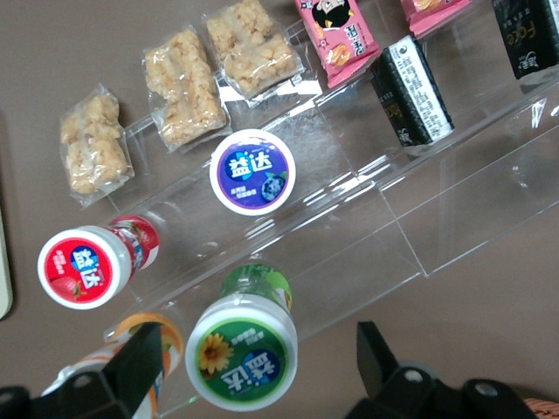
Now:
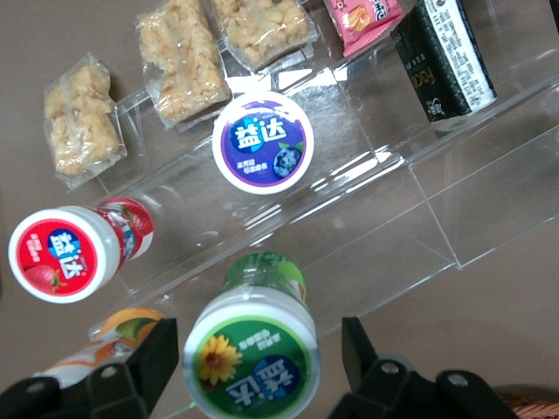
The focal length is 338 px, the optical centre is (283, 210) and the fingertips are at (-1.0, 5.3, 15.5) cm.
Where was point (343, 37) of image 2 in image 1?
[326, 70]
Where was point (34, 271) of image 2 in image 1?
[59, 281]
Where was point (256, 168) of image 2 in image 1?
[247, 193]
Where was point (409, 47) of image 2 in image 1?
[380, 85]
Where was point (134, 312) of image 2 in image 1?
[144, 317]
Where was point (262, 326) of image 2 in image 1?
[249, 325]
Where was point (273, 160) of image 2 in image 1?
[261, 186]
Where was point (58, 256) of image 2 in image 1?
[79, 269]
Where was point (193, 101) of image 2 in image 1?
[193, 128]
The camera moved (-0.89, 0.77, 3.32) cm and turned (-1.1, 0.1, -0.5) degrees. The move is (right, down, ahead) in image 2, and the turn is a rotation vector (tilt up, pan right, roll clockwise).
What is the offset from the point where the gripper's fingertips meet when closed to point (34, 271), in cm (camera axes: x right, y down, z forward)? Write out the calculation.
Match in image 1: (59, 281)
Lens distortion: small
Corrected for the turn = (59, 281) rotated by (1.1, -0.1, 0.5) degrees = (58, 272)
Shift in x = 58 - 34 = 24 px
Pixels from centre = 58 - 283 = -225 px
Depth = (focal length * move right - pixels from centre * move ahead) / shift = (338 * (-0.89) - (-225) * 3.32) / 24 = (-300.82 - (-747)) / 24 = 446.18 / 24 = 18.6 cm
Right of the camera: about -13.9 cm
Down from the camera: about 3.4 cm
From the fingertips = (right, down, depth) - fingertips = (-13.9, 3.4, 18.6) - (-1.0, 5.3, 15.5) = (-12.9, -1.9, 3.1) cm
Between the fingers? no
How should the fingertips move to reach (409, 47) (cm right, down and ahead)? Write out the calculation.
Match in image 1: (380, 85)
Lens distortion: small
Corrected for the turn = (380, 85) rotated by (1.1, -0.1, 0.5) degrees = (381, 78)
Shift in y = 78 - 47 = 31 px
Pixels from centre = 78 - 210 = -132 px
Depth = (focal length * move down - pixels from centre * move ahead) / shift = (338 * 0.77 - (-132) * 3.32) / 31 = (260.26 - (-438.24)) / 31 = 698.5 / 31 = 22.5 cm
Right of the camera: about 8.5 cm
Down from the camera: about -11.0 cm
From the fingertips = (right, down, depth) - fingertips = (8.5, -11.0, 22.5) - (-1.0, 5.3, 15.5) = (9.5, -16.3, 7.0) cm
Between the fingers? no
